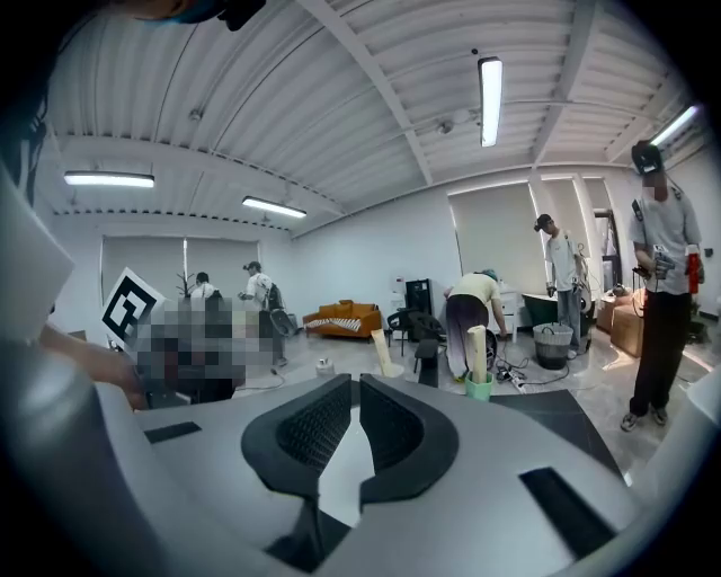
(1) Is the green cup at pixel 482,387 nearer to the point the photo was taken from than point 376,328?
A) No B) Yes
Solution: B) Yes
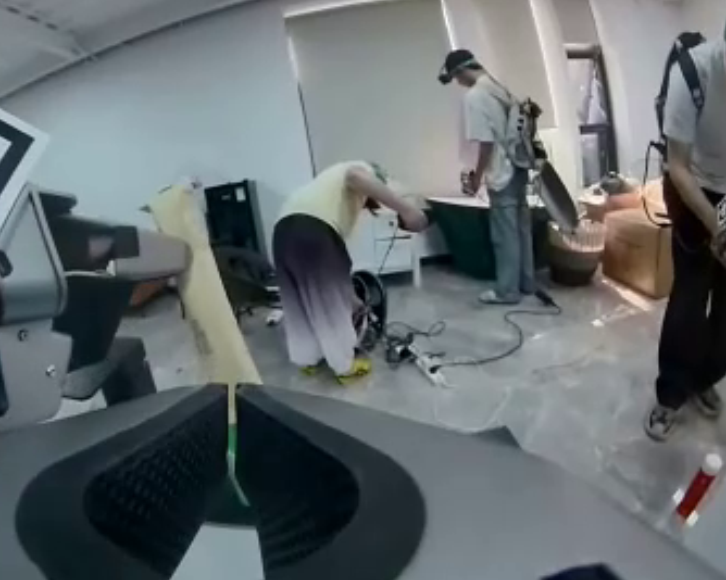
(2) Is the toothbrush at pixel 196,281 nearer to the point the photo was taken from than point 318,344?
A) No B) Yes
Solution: B) Yes
